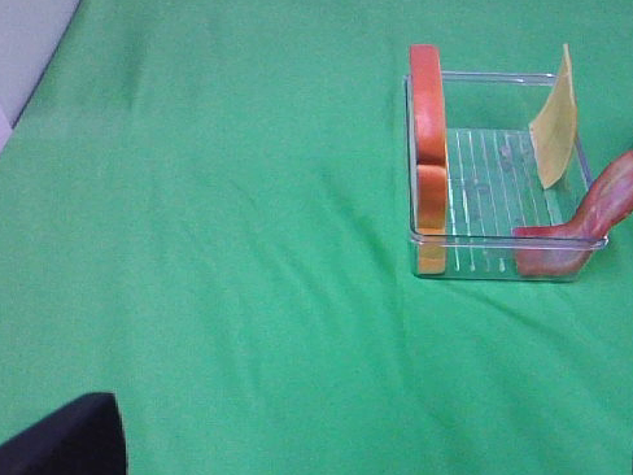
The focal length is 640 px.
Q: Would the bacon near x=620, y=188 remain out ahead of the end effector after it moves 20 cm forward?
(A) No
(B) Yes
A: B
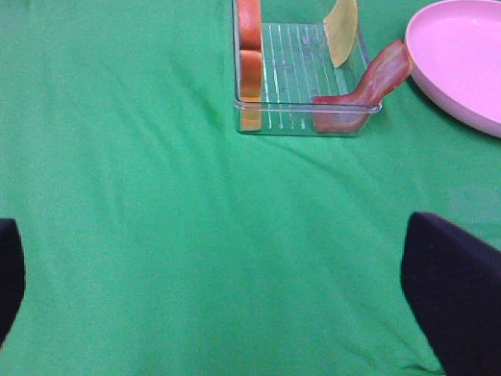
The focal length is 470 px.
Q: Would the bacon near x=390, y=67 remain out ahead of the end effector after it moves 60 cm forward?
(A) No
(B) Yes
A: A
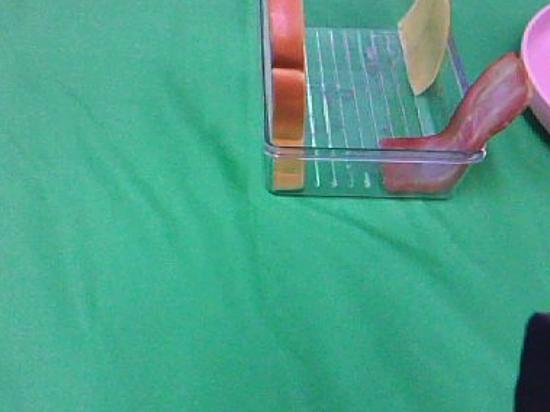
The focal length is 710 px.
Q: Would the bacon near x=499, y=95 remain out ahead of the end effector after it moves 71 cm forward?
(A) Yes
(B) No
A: B
